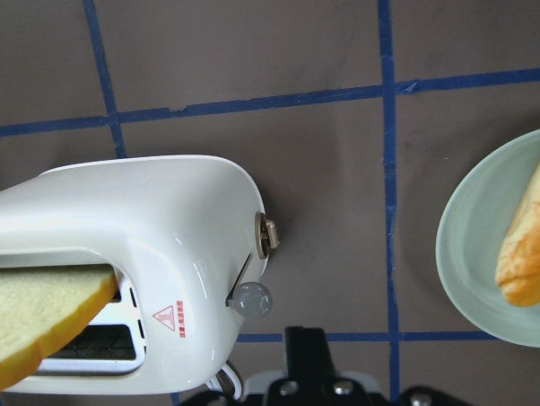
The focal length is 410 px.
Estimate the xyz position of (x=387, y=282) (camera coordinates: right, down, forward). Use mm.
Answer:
(111, 75, 391)

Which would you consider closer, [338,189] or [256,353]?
[338,189]

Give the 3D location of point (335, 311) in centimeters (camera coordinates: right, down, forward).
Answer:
(6.5, 10.7, 40.9)

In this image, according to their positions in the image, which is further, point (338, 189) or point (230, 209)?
point (338, 189)

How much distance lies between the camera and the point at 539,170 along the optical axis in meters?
0.321

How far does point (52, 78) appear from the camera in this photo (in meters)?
0.376

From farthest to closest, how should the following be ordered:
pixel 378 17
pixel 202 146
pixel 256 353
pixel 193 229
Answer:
1. pixel 256 353
2. pixel 202 146
3. pixel 378 17
4. pixel 193 229

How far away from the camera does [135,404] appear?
19.32 inches

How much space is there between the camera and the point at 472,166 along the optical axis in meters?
0.345

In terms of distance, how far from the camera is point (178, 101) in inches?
14.38

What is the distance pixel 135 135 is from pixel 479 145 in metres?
0.299

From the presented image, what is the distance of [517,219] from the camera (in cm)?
33.6

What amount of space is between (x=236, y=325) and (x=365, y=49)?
232 millimetres

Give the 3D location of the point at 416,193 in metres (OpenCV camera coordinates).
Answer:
(0.128, -0.008, 0.360)

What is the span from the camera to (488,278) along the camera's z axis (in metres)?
0.369

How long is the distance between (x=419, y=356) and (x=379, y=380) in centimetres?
4.9

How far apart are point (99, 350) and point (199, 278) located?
0.099m

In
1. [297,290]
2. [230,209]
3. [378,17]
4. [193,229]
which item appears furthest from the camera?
[297,290]

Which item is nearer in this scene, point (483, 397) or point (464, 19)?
point (464, 19)

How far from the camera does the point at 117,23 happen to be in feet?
1.158

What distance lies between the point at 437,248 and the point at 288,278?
0.460 ft

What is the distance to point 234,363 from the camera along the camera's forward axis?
44.8cm
